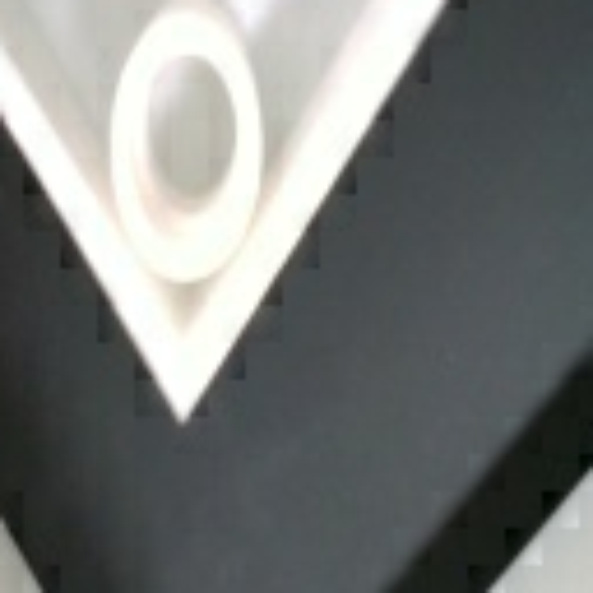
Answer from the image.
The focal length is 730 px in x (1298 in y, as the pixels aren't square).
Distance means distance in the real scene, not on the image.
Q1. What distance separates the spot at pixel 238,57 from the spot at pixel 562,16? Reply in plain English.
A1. Between the spot at pixel 238,57 and the spot at pixel 562,16, the distance is 0.085 meters.

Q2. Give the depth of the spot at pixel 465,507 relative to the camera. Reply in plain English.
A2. From the lens, the spot at pixel 465,507 is about 0.206 meters away.

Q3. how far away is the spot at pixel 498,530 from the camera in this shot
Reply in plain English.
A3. The spot at pixel 498,530 is at a depth of 0.207 meters.

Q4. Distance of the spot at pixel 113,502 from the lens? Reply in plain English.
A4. Looking through the camera, the spot at pixel 113,502 is about 0.196 meters away.

